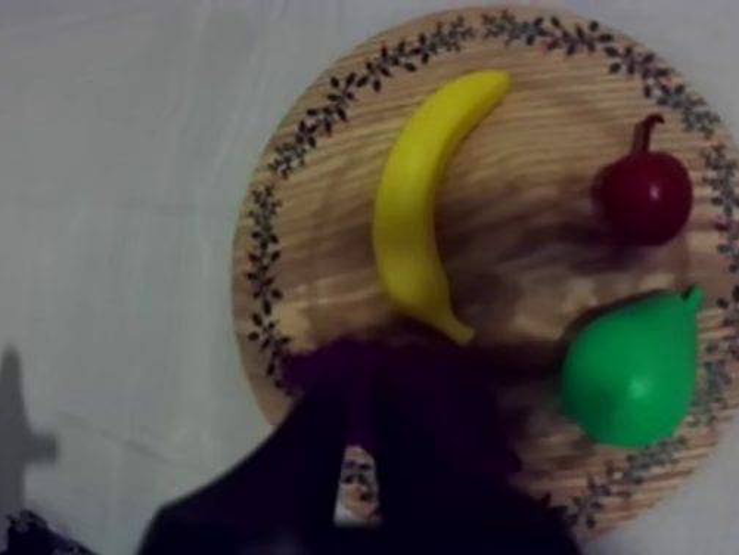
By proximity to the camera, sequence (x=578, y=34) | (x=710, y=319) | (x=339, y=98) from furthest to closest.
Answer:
1. (x=339, y=98)
2. (x=578, y=34)
3. (x=710, y=319)

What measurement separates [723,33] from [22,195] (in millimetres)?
538

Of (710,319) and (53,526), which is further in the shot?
(53,526)

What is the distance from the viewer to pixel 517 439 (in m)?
0.290

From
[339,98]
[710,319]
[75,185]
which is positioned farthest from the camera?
[75,185]

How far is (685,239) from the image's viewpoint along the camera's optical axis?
0.878ft

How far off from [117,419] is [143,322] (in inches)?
2.97

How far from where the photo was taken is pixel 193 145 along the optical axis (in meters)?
0.373

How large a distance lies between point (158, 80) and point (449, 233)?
0.810ft

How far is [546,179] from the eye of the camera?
29.8 centimetres

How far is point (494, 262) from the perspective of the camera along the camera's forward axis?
0.999 ft

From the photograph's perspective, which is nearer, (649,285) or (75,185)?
(649,285)

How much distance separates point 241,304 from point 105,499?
19.6 centimetres

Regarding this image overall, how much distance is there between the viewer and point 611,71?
11.12 inches

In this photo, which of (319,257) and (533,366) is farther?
(319,257)

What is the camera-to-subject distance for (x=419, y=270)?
0.950 ft

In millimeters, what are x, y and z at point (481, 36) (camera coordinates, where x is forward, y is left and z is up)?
(306, -64, 139)

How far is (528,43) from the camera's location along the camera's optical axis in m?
0.298

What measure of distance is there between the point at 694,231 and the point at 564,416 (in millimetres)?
120

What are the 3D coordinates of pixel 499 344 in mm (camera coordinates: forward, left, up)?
(300, -69, -36)

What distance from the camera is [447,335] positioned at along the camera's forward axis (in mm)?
301

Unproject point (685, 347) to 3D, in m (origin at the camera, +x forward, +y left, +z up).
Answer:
(0.234, -0.145, -0.032)

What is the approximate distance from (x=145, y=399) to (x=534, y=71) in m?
0.325
